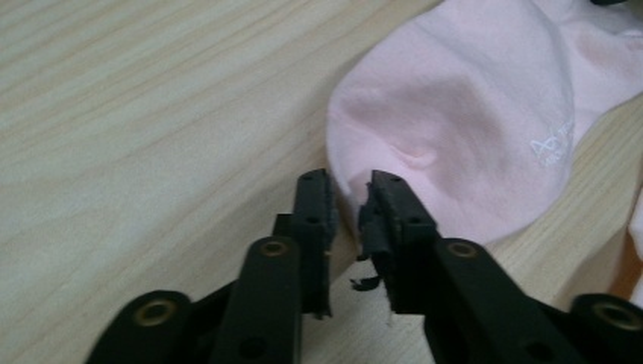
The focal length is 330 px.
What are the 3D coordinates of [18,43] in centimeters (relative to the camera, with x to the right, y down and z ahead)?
(-10.3, -4.8, 11.2)

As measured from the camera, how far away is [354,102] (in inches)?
4.06

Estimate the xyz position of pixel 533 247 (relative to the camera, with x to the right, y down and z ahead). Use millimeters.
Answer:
(79, 25, 123)

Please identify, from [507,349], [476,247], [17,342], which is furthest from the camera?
[17,342]

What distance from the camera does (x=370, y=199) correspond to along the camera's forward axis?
91 millimetres

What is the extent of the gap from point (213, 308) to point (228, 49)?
0.097m

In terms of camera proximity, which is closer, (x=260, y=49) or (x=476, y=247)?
(x=476, y=247)

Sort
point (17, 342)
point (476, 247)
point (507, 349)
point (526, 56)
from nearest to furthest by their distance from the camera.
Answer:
point (507, 349), point (476, 247), point (17, 342), point (526, 56)

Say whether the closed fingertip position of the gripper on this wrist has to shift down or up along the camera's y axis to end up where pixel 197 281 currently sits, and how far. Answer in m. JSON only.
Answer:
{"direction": "down", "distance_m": 0.024}

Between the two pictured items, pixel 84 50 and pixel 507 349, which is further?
pixel 84 50

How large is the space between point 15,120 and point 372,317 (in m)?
0.132

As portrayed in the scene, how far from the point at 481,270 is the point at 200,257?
0.266 ft

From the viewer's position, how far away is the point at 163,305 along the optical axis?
0.195 feet

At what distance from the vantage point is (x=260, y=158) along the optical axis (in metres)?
0.115

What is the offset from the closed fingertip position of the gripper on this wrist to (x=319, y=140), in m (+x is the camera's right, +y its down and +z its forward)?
(-0.010, -0.022, 0.003)

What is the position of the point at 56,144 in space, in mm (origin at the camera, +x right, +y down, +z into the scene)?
(-86, -12, 106)

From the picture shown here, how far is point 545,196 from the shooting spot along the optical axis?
3.86 inches

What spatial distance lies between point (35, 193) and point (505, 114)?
153 mm

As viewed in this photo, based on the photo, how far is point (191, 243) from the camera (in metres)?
0.105

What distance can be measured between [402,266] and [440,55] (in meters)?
0.066

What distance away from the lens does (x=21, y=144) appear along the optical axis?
0.342ft

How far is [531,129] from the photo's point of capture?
116 mm

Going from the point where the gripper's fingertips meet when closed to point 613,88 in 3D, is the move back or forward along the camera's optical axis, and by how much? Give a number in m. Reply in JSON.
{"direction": "forward", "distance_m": 0.034}

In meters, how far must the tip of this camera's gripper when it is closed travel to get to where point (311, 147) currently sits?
0.024

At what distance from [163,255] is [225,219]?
22mm

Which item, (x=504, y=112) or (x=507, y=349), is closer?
(x=507, y=349)

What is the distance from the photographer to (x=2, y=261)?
0.314 feet
